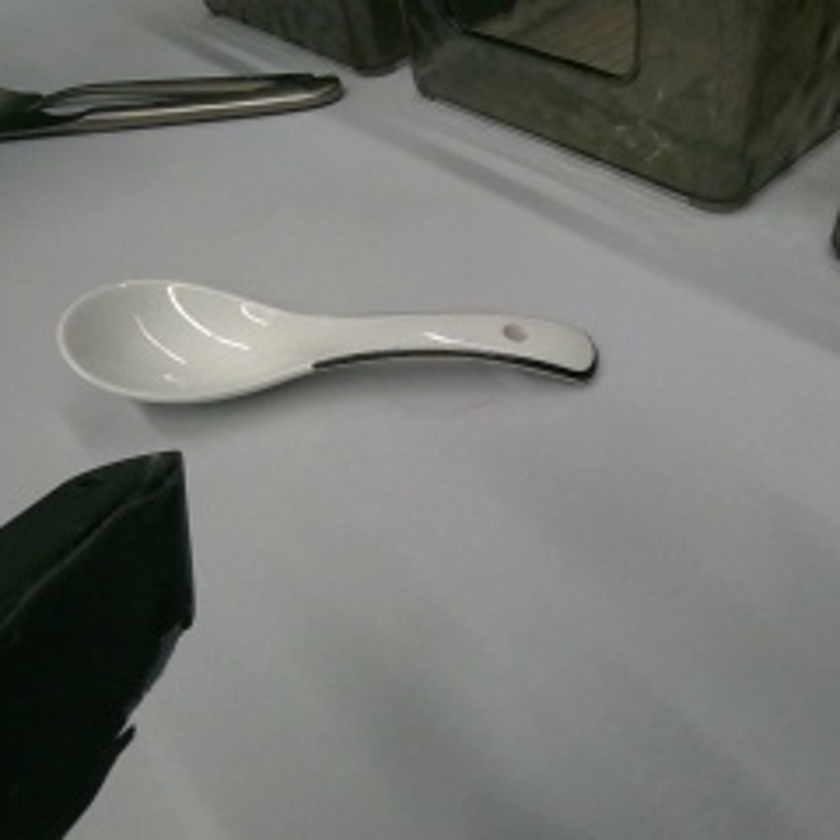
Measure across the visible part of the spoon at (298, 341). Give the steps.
Physical size ≈ 13.2 cm
Edge pixels: (61, 341), (589, 341)
Size in the image = 589 - 61 = 528 px
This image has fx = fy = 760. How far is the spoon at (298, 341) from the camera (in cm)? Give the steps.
Distance = focal length * physical size / size in the image = 760 * 13.2 / 528 = 19.0 cm
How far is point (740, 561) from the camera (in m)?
0.147
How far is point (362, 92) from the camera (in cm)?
30.7
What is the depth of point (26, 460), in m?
0.196
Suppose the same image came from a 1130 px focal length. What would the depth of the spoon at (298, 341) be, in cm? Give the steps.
Distance = focal length * physical size / size in the image = 1130 * 13.2 / 528 = 28.2 cm
